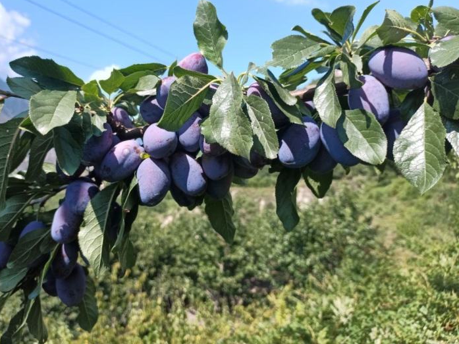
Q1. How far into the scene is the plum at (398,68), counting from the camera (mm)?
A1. 529 millimeters.

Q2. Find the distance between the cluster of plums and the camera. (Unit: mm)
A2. 559 millimeters.

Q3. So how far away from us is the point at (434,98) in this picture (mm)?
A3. 533 millimeters.

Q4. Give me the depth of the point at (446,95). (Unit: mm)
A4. 525 millimeters.

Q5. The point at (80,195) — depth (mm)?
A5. 585 millimeters.

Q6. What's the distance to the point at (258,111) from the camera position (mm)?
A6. 517 millimeters.

